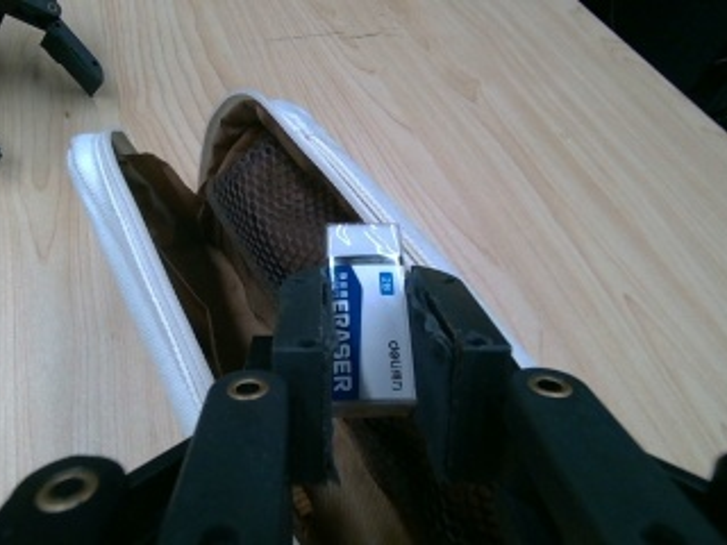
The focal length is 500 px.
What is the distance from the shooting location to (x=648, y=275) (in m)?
0.30

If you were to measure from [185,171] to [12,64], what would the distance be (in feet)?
0.50

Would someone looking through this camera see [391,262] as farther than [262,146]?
No

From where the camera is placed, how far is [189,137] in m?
0.30

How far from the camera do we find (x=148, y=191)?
19.4 cm

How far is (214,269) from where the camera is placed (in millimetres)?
236

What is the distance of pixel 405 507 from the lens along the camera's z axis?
5.49 inches

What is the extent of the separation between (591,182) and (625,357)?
12.6 centimetres

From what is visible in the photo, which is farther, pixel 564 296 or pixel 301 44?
pixel 301 44

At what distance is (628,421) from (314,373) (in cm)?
22.4

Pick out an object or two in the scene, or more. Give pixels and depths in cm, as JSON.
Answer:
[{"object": "eraser", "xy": [369, 325], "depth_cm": 9.2}, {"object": "open white pencil case", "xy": [128, 244], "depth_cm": 12.4}]

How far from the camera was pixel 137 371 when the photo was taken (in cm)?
21.2

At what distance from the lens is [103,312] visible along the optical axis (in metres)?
0.22

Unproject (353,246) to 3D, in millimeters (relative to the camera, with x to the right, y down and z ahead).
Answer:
(-2, -5, 99)

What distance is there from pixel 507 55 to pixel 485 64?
2.7cm

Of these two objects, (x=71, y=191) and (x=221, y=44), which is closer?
(x=71, y=191)

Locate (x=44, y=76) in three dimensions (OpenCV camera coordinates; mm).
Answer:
(-209, -129, 306)

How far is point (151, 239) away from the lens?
12.4 cm
